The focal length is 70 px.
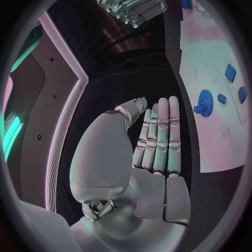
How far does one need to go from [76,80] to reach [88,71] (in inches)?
16.80

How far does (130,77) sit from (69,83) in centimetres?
127.5

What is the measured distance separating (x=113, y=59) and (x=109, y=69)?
0.641ft

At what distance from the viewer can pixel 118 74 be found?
3.690 feet

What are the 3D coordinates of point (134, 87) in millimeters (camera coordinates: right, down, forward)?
(100, -415, 905)

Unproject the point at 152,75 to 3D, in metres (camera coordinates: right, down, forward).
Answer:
(0.364, -0.572, 0.872)

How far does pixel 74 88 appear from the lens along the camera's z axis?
119.0 centimetres

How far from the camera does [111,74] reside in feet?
3.949

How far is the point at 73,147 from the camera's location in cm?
91.7

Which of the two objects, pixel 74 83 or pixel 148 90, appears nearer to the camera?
pixel 148 90

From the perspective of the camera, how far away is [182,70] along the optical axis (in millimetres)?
240

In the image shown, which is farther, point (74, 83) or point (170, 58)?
point (74, 83)

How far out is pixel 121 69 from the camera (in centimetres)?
114.7

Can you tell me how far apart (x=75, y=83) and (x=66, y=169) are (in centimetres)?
139.9

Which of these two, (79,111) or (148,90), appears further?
(79,111)

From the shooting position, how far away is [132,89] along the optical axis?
903mm

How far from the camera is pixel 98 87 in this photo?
119.0cm
